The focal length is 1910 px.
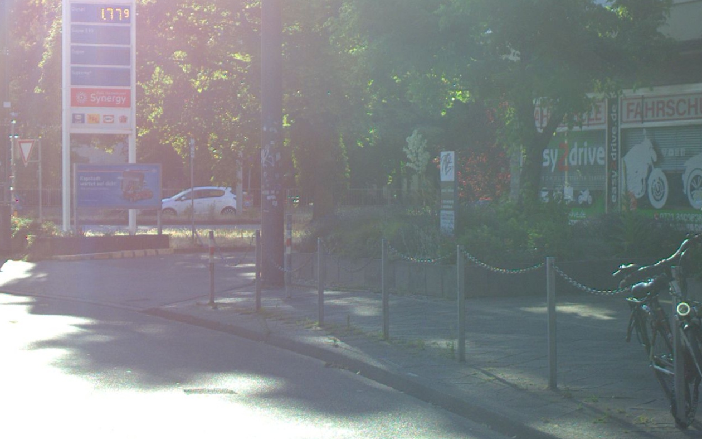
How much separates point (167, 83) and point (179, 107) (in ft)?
2.42

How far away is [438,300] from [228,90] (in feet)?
89.7

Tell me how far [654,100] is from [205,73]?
27451 millimetres

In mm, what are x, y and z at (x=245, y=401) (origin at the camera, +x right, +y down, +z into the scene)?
(-789, 1359, 14372)

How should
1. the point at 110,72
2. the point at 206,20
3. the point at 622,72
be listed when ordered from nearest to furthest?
the point at 622,72, the point at 110,72, the point at 206,20

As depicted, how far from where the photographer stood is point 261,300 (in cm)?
2556

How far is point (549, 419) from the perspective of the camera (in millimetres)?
12285

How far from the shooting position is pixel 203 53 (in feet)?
166

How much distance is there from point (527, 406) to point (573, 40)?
544 inches

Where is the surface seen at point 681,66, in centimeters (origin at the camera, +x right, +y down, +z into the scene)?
(482, -222, 2803)

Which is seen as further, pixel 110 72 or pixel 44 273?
pixel 110 72

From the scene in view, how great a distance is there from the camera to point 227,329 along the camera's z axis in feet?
71.5

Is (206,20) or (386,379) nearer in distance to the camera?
(386,379)

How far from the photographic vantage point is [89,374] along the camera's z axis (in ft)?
53.2

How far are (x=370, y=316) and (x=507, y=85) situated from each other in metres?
7.61

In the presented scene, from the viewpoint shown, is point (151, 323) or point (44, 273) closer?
point (151, 323)

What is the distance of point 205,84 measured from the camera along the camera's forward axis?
55178mm

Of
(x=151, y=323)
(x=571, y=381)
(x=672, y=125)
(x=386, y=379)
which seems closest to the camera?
(x=571, y=381)

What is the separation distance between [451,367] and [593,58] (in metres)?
11.1

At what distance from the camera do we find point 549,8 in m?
25.7

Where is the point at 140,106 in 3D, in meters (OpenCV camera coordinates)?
(-5.09, -2.72, 46.08)

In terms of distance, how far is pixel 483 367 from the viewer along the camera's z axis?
15.9 metres

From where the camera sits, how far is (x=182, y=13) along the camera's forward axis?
49701 millimetres
